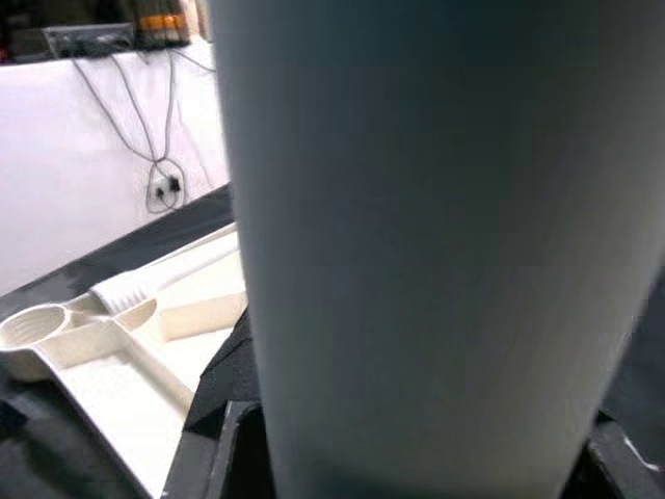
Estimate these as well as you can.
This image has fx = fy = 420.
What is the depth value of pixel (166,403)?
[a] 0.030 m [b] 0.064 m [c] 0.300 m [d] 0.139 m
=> [c] 0.300 m
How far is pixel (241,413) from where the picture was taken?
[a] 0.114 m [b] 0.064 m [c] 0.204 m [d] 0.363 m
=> [b] 0.064 m
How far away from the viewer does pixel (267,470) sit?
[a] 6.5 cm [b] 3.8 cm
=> [a] 6.5 cm
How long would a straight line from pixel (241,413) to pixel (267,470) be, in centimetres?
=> 1.0 cm
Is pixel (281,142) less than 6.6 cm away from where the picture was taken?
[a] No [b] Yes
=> [b] Yes
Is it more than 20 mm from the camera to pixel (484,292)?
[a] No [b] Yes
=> [b] Yes
